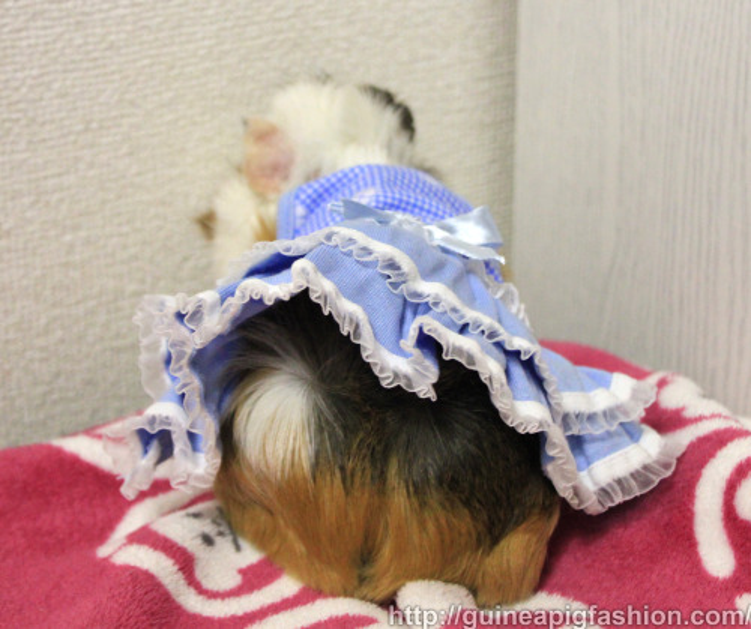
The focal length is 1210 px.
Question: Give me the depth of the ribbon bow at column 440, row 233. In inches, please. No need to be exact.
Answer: 17 inches

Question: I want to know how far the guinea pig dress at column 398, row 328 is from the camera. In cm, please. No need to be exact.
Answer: 39 centimetres

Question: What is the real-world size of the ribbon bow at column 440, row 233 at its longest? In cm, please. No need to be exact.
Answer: 7 centimetres

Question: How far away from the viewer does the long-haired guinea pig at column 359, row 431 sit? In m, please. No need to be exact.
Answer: 0.40 metres

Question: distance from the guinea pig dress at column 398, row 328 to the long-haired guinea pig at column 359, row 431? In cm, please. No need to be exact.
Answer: 4 centimetres

